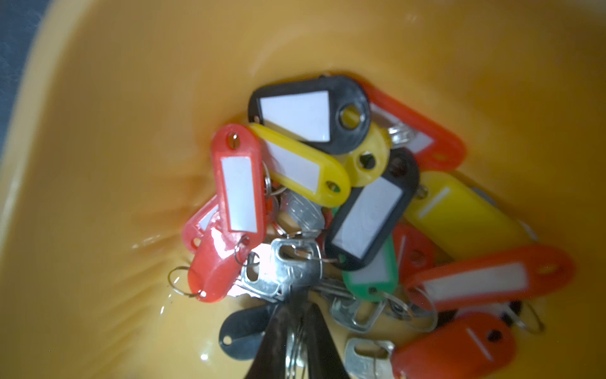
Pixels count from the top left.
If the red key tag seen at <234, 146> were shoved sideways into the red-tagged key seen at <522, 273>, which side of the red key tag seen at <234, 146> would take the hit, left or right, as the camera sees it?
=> Right
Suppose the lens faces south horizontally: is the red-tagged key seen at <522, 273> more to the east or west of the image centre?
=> West
